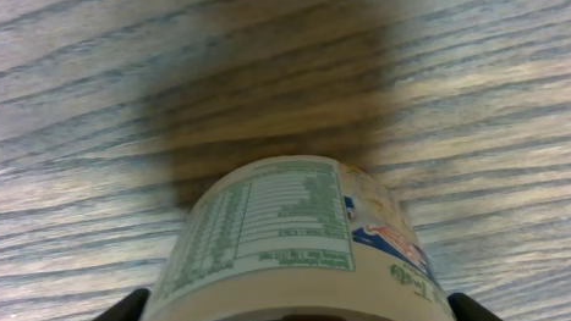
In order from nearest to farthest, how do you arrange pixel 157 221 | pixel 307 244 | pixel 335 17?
pixel 307 244 < pixel 335 17 < pixel 157 221

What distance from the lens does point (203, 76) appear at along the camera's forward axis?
102 millimetres

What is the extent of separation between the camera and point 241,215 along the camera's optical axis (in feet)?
0.278

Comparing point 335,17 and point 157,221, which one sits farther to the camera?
point 157,221

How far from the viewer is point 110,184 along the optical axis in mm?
115

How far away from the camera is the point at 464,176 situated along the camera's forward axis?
111mm

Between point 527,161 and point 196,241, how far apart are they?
0.305 ft

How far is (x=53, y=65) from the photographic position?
0.333ft

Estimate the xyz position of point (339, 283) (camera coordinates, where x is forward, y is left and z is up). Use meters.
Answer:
(0.065, -0.009, -0.020)

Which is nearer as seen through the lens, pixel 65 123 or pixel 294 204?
pixel 294 204

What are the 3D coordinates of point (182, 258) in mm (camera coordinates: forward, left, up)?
(83, 21, -20)

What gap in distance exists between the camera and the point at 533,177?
0.363 feet

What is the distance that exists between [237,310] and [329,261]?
0.018 meters

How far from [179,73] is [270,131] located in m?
0.027

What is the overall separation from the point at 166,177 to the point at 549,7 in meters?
0.108

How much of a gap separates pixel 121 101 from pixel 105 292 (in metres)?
0.065

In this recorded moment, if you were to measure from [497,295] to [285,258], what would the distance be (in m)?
0.097

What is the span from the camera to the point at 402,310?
0.209ft

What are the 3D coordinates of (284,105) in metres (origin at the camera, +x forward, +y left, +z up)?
(0.104, 0.000, 0.014)

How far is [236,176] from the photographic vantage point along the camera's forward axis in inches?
4.18

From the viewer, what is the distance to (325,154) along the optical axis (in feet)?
0.358

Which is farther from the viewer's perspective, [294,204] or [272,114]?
[272,114]

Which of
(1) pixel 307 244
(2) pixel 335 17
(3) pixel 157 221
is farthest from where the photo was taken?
(3) pixel 157 221
